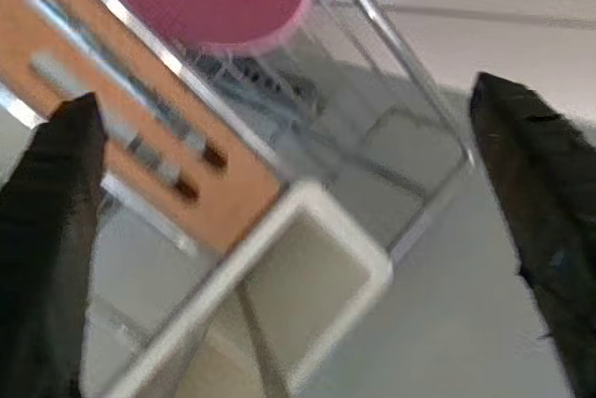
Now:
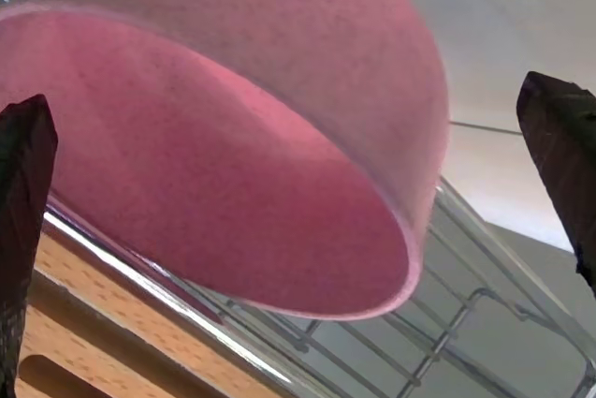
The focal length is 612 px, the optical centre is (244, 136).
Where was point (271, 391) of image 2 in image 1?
[222, 127]
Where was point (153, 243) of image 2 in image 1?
[135, 0]
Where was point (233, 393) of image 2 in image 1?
[190, 118]
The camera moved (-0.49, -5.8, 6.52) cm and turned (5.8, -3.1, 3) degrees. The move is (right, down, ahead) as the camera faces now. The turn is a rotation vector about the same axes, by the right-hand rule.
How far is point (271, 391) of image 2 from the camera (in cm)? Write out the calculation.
Same point in image 1: (222, 127)
Lens distortion: small
With the camera's turn undone = (222, 127) rotated by (-5.8, 3.1, -3) degrees = (256, 189)
Parallax in y = 189 − 391 = -202 px
Pixels from centre = 189 − 136 = 53 px
Depth = (focal length × move down − pixels from centre × move ahead) ÷ parallax = (612 × (-5.8) − 53 × 6.52) ÷ (-202) = (-3549.6 − 345.56) ÷ (-202) = -3895.16 ÷ (-202) = 19.3 cm
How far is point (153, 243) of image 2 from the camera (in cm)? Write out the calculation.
Same point in image 1: (135, 0)
Lens distortion: small
With the camera's turn undone = (135, 0) rotated by (-5.8, 3.1, -3) degrees = (165, 69)
Parallax in y = 69 − 243 = -174 px
Pixels from centre = 69 − 136 = -67 px
Depth = (focal length × move down − pixels from centre × move ahead) ÷ parallax = (612 × (-5.8) − (-67) × 6.52) ÷ (-174) = (-3549.6 − (-436.84)) ÷ (-174) = -3112.76 ÷ (-174) = 17.9 cm
